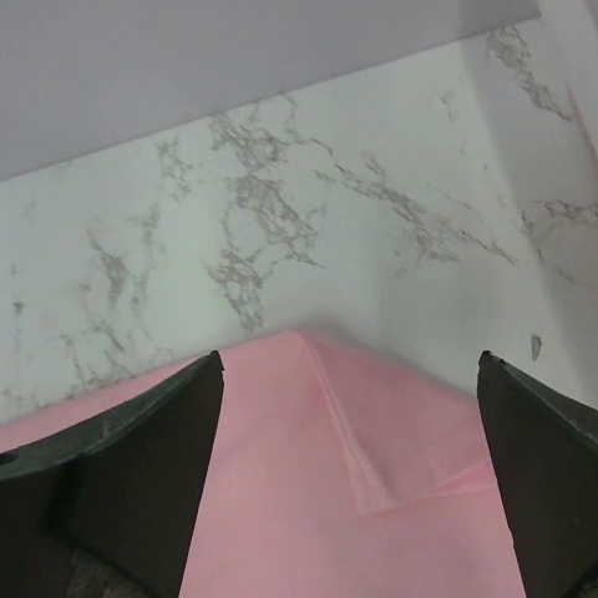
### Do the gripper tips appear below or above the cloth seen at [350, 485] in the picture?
The gripper tips appear above the cloth seen at [350, 485] in the picture.

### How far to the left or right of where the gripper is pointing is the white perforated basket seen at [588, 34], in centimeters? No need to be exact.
Maybe 7 centimeters to the right.

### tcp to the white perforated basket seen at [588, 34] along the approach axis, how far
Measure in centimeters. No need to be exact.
8 centimeters in the pointing direction.

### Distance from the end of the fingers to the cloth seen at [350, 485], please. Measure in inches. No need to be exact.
Roughly 5 inches.

